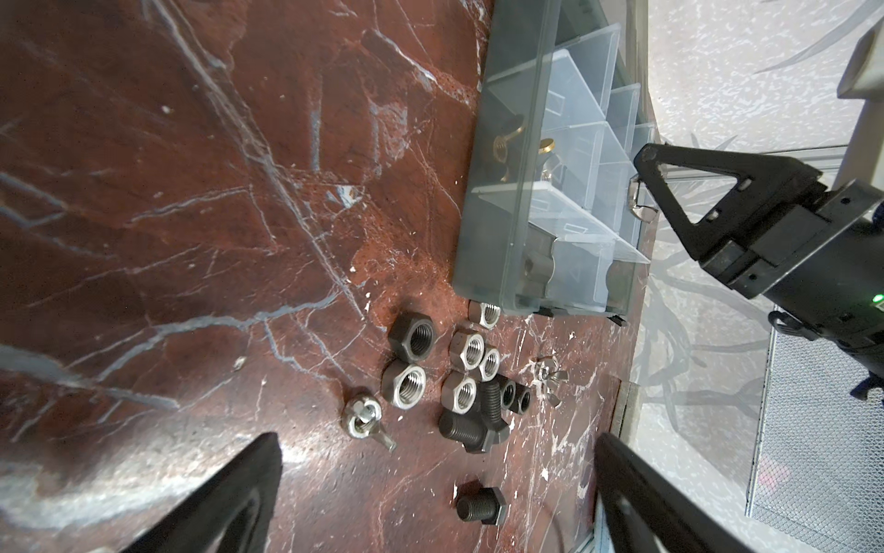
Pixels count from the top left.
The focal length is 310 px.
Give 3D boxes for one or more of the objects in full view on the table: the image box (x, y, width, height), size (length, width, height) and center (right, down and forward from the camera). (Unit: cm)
- silver hex nut: [342, 394, 40, 45]; [2.6, 2.0, 2.0]; [-4.0, 6.6, 15.4] cm

